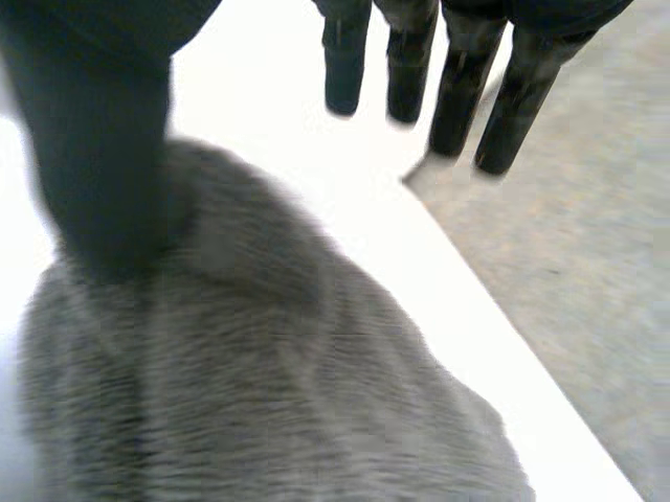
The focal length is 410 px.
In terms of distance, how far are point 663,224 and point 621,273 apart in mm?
82

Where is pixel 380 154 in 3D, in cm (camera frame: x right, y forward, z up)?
(9.7, 81.0, 18.3)

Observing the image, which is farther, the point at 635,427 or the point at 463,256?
the point at 463,256

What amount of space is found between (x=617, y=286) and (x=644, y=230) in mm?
84

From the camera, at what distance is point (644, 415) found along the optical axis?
502 mm

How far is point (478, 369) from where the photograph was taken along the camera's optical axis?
1.450ft

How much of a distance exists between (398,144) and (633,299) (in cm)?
46.7

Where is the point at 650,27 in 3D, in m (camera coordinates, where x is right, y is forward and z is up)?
(0.490, 0.629, 0.338)

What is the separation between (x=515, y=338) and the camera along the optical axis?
60.7 centimetres

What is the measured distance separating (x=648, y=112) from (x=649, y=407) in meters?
0.412

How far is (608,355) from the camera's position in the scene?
546mm

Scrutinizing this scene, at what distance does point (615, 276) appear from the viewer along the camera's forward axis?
0.567m

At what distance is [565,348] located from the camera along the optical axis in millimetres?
585

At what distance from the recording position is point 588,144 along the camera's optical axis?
2.111ft

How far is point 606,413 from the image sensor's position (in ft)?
1.735

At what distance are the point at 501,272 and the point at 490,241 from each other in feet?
0.204

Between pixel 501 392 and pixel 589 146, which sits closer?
pixel 501 392

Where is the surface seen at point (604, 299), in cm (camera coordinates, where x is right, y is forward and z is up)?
(37.9, 56.7, -7.2)

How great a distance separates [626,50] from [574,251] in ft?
1.095

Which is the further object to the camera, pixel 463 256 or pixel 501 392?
pixel 463 256

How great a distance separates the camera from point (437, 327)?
17.53 inches
